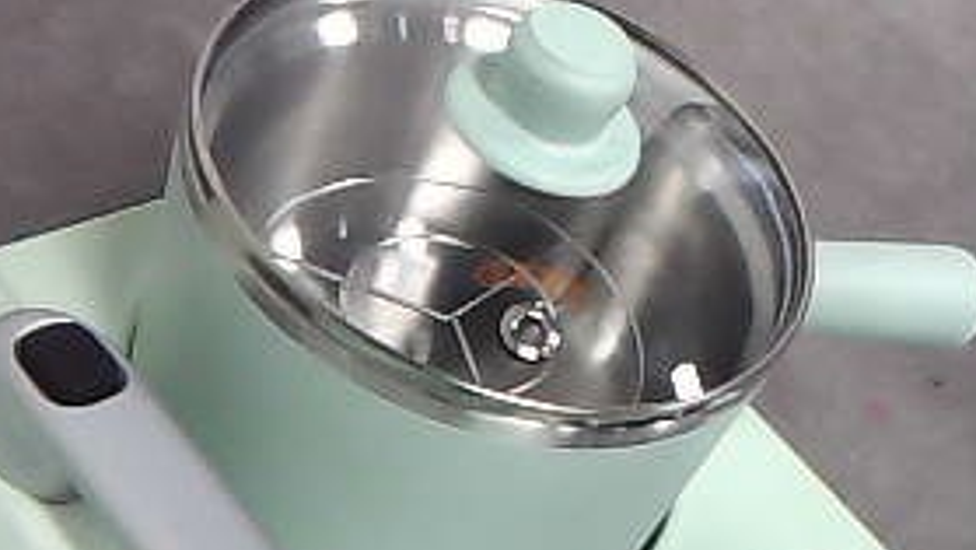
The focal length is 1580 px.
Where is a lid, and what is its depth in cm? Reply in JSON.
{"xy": [477, 183], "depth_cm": 37.3}
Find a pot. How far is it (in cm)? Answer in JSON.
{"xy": [484, 260], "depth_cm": 37.4}
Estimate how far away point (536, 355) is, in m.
0.37
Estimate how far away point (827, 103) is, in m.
0.74
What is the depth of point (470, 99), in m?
0.37
